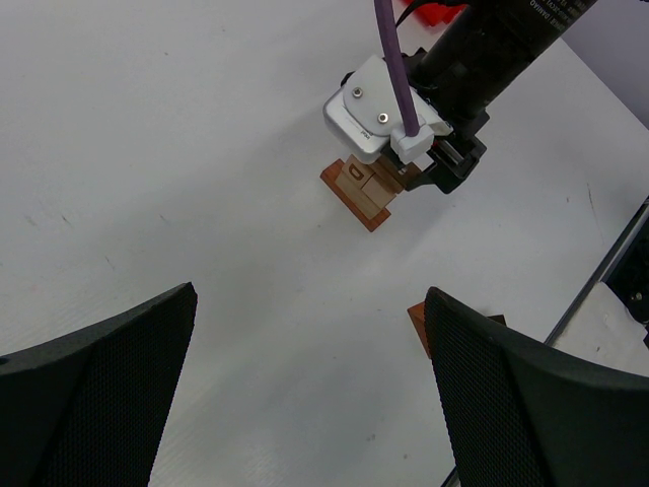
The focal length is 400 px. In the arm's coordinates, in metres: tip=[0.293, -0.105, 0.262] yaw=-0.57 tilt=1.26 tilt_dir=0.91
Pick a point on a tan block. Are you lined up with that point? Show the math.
Tan block: pixel (359, 198)
Going straight down, the gripper lands at: (249, 355)
Gap right in the picture ≈ 0.103 m
Gap up in the picture ≈ 0.167 m
Picture right, in the arm's axes = (cos(yaw), sin(yaw)) = (cos(-0.57), sin(-0.57)) = (0.842, -0.540)
Picture up, in the arm's axes = (-sin(yaw), cos(yaw)) = (0.540, 0.842)
Move = gap right × picture right + gap up × picture up = 0.103 × (0.842, -0.540) + 0.167 × (0.540, 0.842) = (0.177, 0.085) m
New position = tip + move = (0.293, -0.105) + (0.177, 0.085) = (0.470, -0.020) m
Distance to move = √(0.177² + 0.085²) = 0.196 m
Lined up (within 0.02 m)? 0.196 ≥ 0.02, so no
